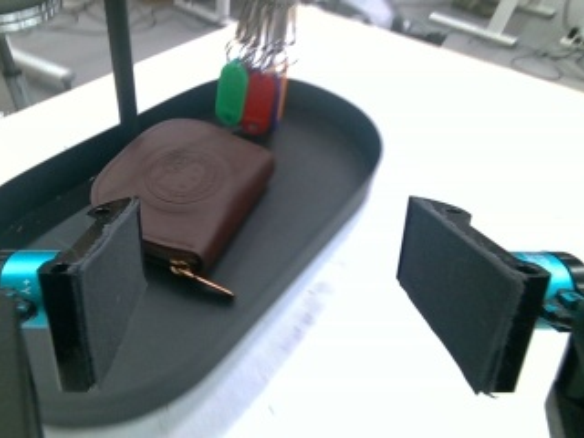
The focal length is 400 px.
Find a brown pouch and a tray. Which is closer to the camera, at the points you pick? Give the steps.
Brown pouch: at (196, 170), depth ≈ 24.1 cm
Tray: at (190, 325), depth ≈ 20.1 cm
Compare the depths: 20.1 < 24.1
Closer to the camera: tray
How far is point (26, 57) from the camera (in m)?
1.586
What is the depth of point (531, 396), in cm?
18.6
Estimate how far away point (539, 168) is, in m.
0.313
